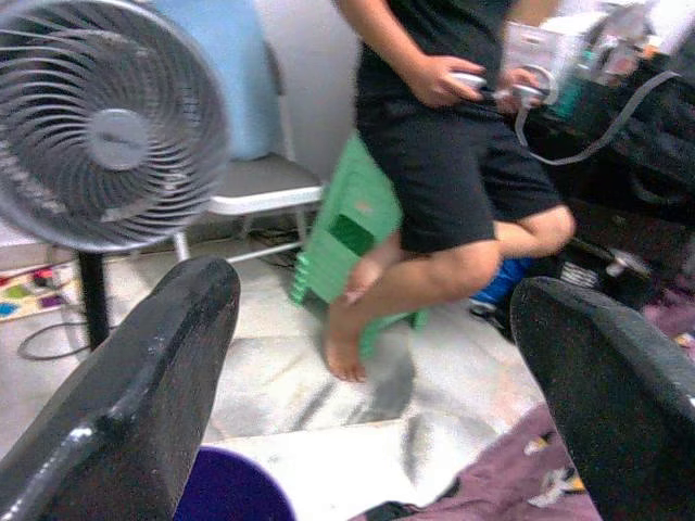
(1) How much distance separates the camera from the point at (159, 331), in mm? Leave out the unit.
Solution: 66
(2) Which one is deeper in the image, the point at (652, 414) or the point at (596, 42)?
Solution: point at (596, 42)
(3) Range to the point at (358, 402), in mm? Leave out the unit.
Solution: 1045
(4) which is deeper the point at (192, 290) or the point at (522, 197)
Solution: point at (522, 197)
